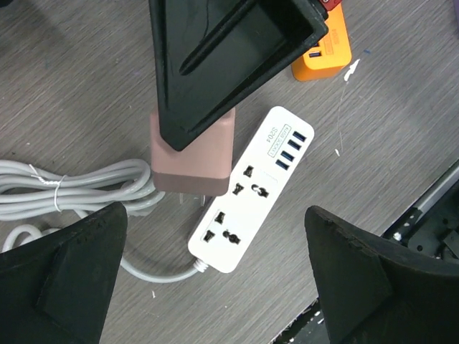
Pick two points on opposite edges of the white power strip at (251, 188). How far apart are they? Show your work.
True span ≈ 15.7 cm
Edges: (205, 263), (296, 116)
Apparent span = √((296 − 205)² + (263 − 116)²) = 173 px
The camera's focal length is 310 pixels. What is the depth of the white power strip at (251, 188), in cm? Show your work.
Depth = focal length × true span ÷ apparent span = 310 × 15.7 ÷ 173 = 28.1 cm
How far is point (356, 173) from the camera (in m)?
0.323
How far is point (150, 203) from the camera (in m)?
0.265
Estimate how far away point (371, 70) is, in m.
0.329
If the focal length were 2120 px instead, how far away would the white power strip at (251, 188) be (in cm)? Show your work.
Depth = focal length × true span ÷ apparent span = 2120 × 15.7 ÷ 173 = 192.4 cm
